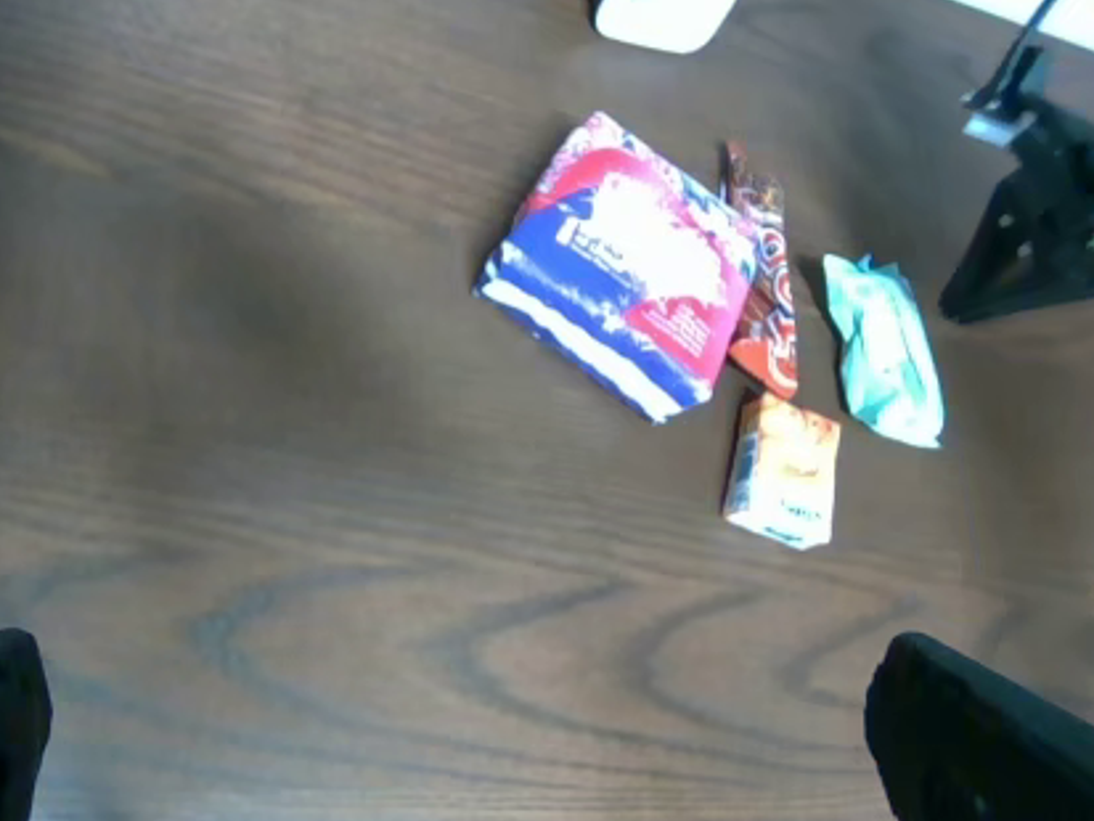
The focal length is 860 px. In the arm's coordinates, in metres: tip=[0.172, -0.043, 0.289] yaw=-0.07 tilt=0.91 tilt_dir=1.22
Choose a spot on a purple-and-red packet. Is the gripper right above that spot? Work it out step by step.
Purple-and-red packet: at (623, 263)
Going straight down, the gripper lands at: (198, 722)
Gap right in the image ≈ 0.188 m
Gap up in the image ≈ 0.233 m
Image right, in the arm's axes = (cos(yaw), sin(yaw)) = (cos(-0.07), sin(-0.07)) = (0.998, -0.070)
Image up, in the arm's axes = (-sin(yaw), cos(yaw)) = (0.070, 0.998)
Move = gap right * image right + gap up * image up = 0.188 * (0.998, -0.070) + 0.233 * (0.070, 0.998) = (0.204, 0.219) m
New position = tip + move = (0.172, -0.043) + (0.204, 0.219) = (0.376, 0.176) m
Length of the move = sqrt(0.204^2 + 0.219^2) = 0.299 m
Lined up (within 0.02 m)? 0.299 >= 0.02, so no
